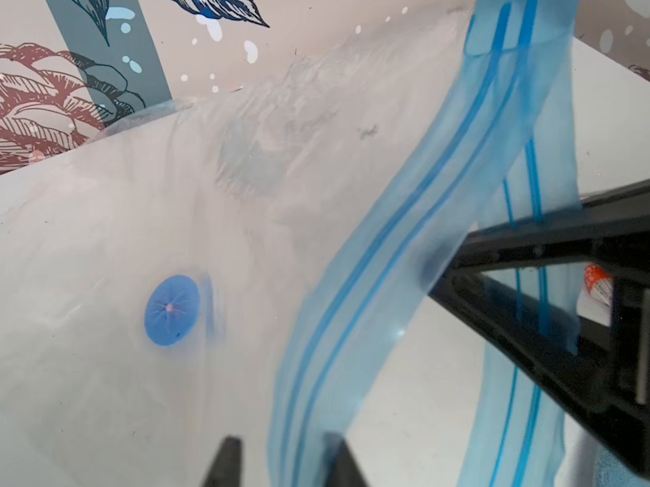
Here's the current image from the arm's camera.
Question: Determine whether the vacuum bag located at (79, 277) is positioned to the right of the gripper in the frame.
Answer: No

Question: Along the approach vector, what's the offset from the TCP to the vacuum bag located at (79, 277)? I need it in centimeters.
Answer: 24.3 centimeters

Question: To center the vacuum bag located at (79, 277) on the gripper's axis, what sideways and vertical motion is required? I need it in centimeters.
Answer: Left by 18.0 centimeters / down by 11.7 centimeters

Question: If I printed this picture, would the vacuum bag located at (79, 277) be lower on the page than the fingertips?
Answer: No

